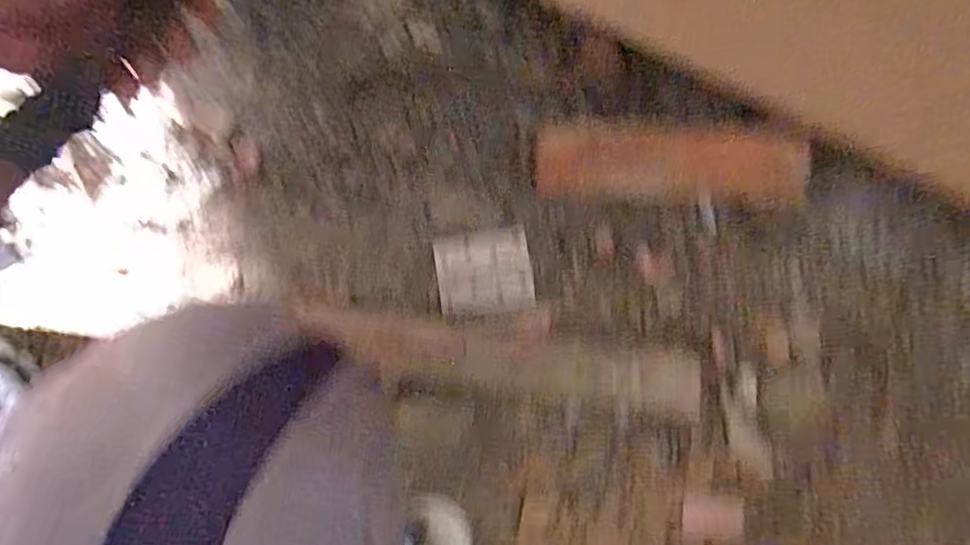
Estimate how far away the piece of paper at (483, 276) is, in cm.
62.5
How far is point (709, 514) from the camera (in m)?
0.575
